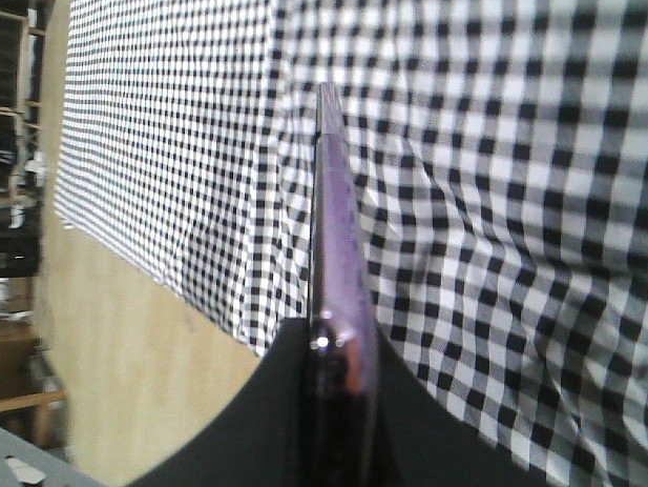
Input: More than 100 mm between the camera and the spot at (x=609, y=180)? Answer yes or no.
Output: yes
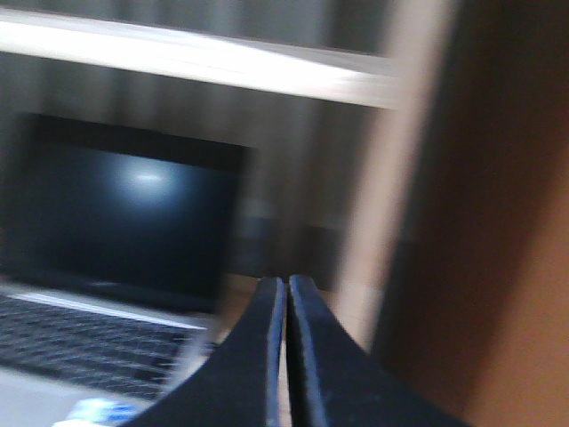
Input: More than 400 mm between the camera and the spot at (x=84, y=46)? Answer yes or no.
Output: no
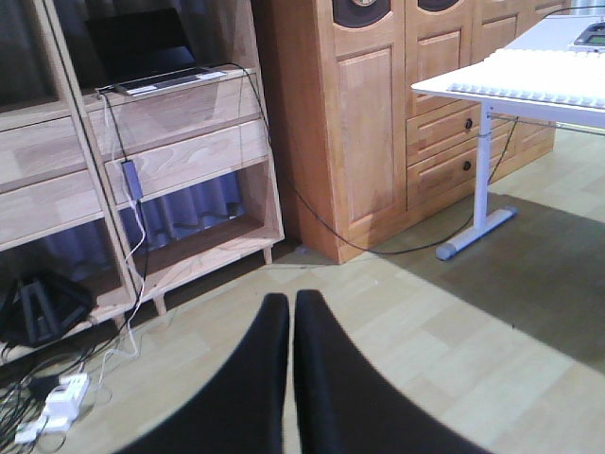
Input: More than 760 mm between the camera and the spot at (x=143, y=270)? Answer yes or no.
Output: yes
